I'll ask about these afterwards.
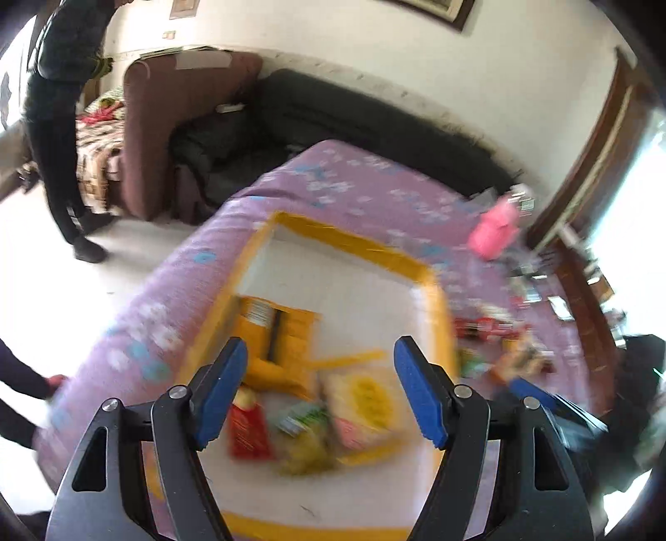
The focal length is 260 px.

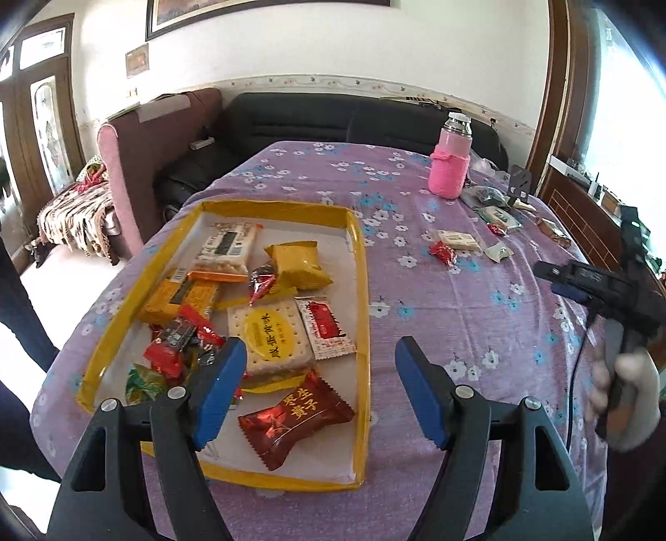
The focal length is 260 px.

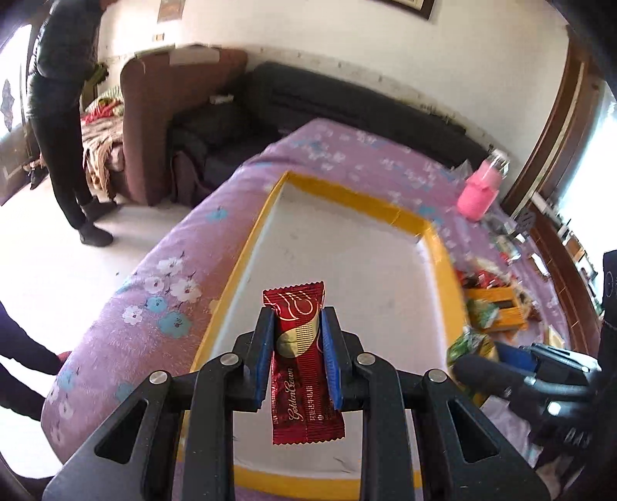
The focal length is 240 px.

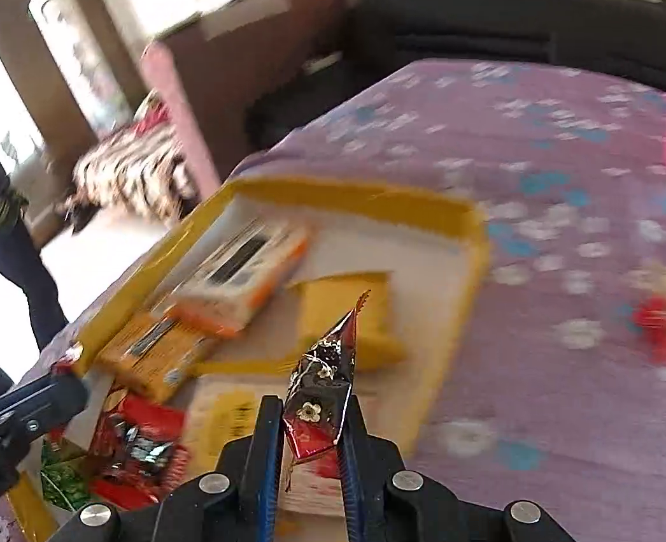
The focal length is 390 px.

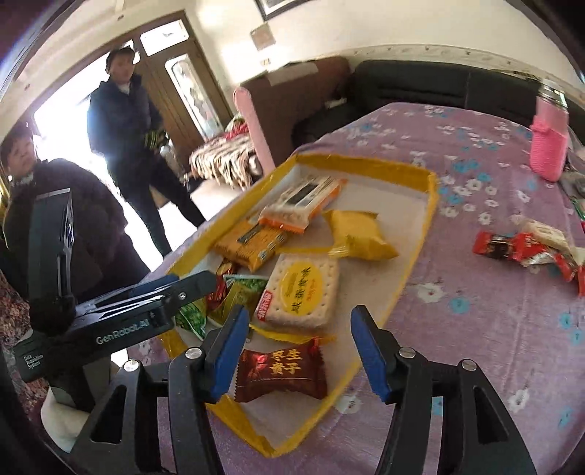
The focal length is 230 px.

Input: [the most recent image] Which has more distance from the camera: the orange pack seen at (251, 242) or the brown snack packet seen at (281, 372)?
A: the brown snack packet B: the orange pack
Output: B
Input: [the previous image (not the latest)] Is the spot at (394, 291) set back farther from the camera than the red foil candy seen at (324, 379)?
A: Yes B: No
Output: A
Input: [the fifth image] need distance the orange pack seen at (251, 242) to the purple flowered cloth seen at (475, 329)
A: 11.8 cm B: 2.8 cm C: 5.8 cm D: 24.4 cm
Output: D
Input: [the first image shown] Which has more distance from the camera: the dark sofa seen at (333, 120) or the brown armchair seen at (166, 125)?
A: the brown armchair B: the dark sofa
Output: B
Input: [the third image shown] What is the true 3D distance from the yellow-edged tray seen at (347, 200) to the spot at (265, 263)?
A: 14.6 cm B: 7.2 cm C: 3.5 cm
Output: A
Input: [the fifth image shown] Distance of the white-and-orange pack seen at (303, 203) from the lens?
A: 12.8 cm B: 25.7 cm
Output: B
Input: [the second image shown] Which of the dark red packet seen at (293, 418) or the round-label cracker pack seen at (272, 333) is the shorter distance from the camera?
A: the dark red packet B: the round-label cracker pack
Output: A
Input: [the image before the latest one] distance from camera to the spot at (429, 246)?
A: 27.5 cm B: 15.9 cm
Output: A
